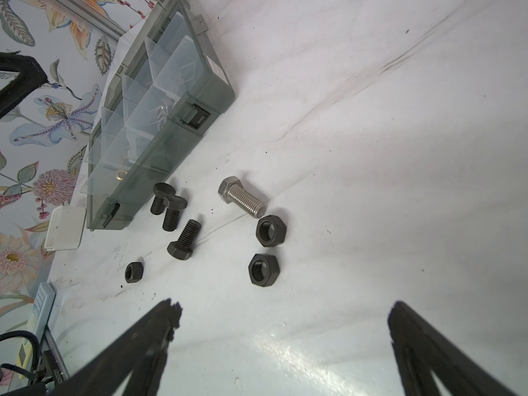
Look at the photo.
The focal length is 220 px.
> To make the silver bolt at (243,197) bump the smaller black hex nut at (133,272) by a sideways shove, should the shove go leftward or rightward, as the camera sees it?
leftward
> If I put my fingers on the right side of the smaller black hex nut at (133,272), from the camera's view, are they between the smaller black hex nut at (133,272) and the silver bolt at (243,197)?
yes
